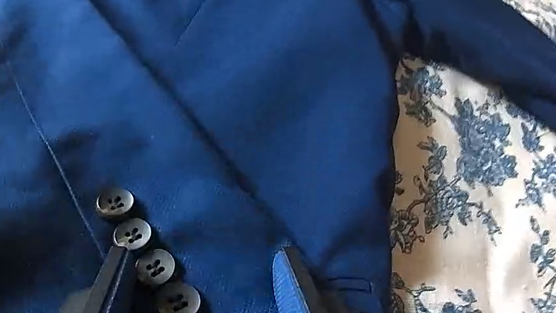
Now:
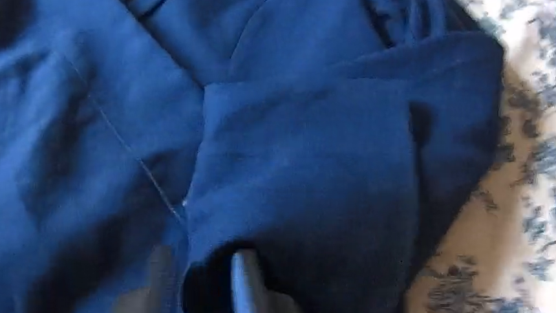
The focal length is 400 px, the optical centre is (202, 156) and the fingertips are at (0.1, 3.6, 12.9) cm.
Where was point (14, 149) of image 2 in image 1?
out of view
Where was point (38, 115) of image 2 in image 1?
out of view
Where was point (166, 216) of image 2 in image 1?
[69, 216]
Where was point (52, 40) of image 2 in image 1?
out of view
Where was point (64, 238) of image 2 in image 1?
out of view
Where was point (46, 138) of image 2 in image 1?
out of view
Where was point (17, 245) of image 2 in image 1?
out of view
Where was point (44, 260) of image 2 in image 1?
out of view
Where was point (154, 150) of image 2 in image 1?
[69, 130]
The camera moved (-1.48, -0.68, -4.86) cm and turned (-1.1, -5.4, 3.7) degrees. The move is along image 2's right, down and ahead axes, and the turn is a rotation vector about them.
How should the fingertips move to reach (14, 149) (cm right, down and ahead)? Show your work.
In image 1: out of view, so can't triangulate
Estimated depth ≈ 20.1 cm
Right of the camera ≈ -10.2 cm
Down from the camera ≈ -0.4 cm
Offset = (right, down, depth) - fingertips = (-10.2, -0.4, 20.1) - (0.1, 3.6, 12.9) = (-10.3, -4.0, 7.2) cm
Between the fingers? no
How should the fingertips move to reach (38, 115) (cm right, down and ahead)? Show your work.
In image 1: out of view, so can't triangulate
Estimated depth ≈ 21.8 cm
Right of the camera ≈ -9.5 cm
Down from the camera ≈ -2.4 cm
Offset = (right, down, depth) - fingertips = (-9.5, -2.4, 21.8) - (0.1, 3.6, 12.9) = (-9.6, -6.0, 8.9) cm
Between the fingers? no
